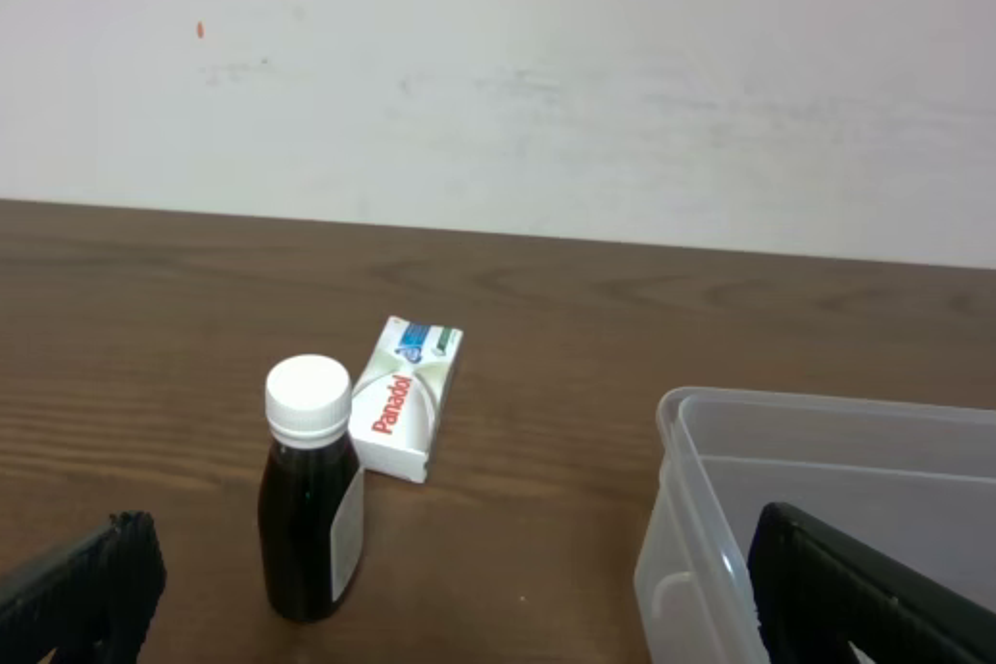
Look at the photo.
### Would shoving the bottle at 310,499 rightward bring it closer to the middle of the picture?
Yes.

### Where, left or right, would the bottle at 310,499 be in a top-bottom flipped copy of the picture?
Left.

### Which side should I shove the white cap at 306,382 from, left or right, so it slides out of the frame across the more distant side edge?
Left.

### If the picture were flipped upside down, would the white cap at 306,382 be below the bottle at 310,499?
Yes.

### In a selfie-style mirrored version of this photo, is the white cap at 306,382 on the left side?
No.

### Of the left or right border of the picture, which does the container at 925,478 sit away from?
Left.

